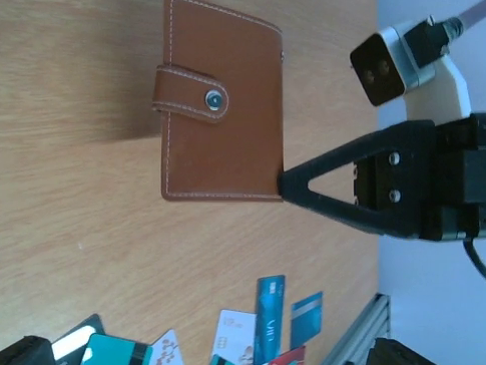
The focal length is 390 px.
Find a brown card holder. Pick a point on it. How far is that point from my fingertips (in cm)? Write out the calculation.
Where the fingertips would meet: at (209, 358), depth ≈ 9.5 cm
Brown card holder: at (217, 84), depth ≈ 20.0 cm
Ahead = object depth - fingertip depth = 20.0 - 9.5 = 10.5 cm
Right of the fingertips ≈ 0.5 cm
Down from the fingertips ≈ -10.3 cm
Distance = √(ahead² + right² + down²) = √(10.5² + 0.5² + (-10.3)²) = 14.7 cm
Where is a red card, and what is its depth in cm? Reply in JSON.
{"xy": [296, 355], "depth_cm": 44.0}
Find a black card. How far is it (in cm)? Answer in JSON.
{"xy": [68, 348], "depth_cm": 21.4}
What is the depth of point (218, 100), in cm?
20.1
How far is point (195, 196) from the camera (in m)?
0.20
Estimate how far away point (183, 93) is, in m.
0.19
